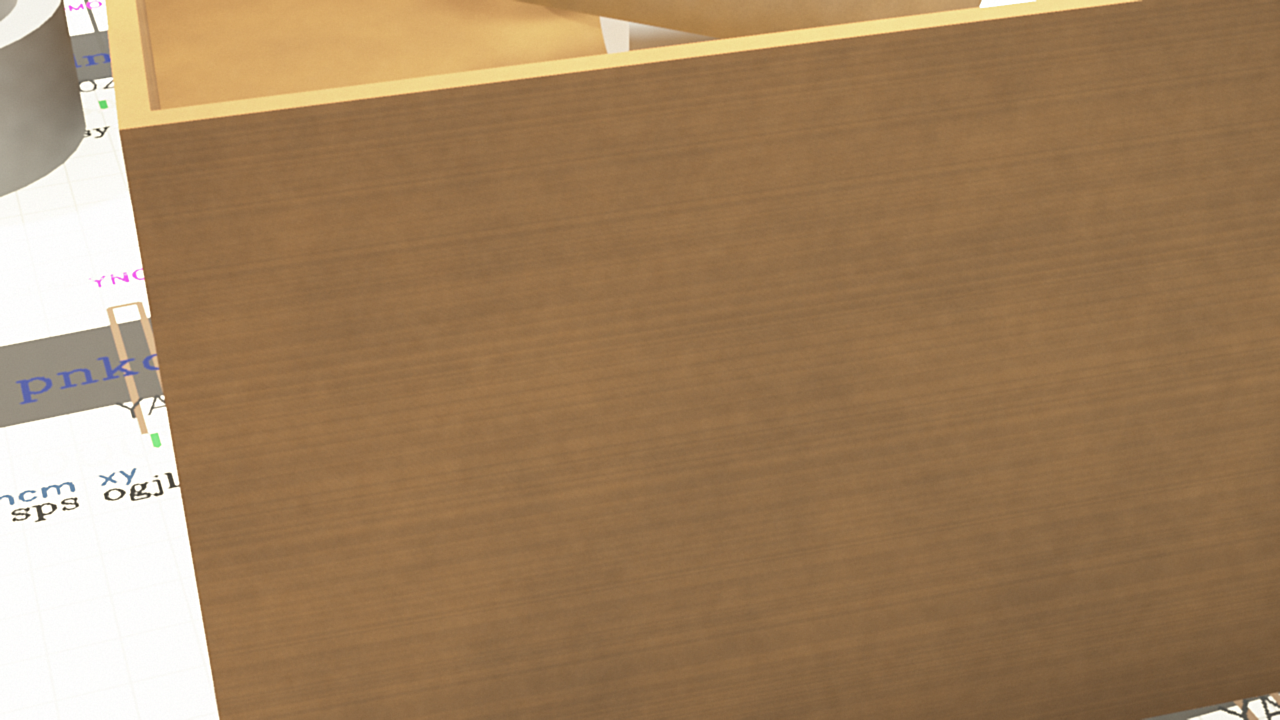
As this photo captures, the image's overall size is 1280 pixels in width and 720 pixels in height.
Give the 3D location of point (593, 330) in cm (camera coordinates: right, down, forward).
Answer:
(-0.8, -0.5, 37.3)

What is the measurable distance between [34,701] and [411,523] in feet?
0.448

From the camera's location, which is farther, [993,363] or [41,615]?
[41,615]

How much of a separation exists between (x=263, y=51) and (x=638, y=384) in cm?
41.3

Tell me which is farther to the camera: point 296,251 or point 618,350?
point 618,350

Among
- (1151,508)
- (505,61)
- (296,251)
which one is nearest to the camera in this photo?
(296,251)

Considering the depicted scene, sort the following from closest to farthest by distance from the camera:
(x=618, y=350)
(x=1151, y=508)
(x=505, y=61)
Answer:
(x=618, y=350), (x=1151, y=508), (x=505, y=61)

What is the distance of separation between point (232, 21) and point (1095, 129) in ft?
1.541

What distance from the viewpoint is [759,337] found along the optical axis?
1.256 ft

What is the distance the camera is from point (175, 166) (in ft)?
1.106

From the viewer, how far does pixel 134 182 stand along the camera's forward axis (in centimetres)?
33.7

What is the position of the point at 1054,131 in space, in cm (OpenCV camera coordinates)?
(7.3, -4.0, 37.5)

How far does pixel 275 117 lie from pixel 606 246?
0.203 ft

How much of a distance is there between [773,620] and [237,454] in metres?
0.114

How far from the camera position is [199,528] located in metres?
0.375

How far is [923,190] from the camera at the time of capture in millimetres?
375

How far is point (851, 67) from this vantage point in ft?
1.176

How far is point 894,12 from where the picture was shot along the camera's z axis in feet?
1.480

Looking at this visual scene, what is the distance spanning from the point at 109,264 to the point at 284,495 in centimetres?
28.3

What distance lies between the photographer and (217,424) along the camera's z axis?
1.195 feet

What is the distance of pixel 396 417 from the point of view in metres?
0.373

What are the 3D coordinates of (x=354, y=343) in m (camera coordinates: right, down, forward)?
(-0.049, -0.003, 0.363)

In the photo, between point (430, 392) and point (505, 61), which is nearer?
point (430, 392)
